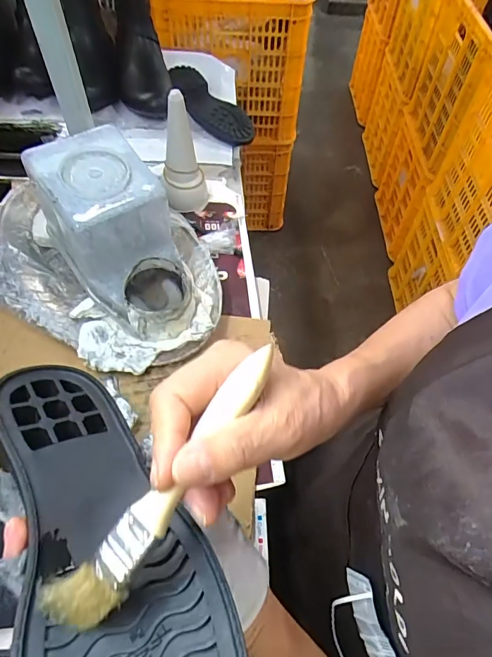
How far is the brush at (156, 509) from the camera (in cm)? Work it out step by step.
Edge pixels: (274, 356), (45, 615)
True size across the view ≈ 15.6 cm
Apparent size = √((274 - 45)² + (615 - 356)²) = 346 px
Focal length ≈ 420 px
Depth = focal length · true size / apparent size = 420 · 15.6 / 346 = 18.9 cm
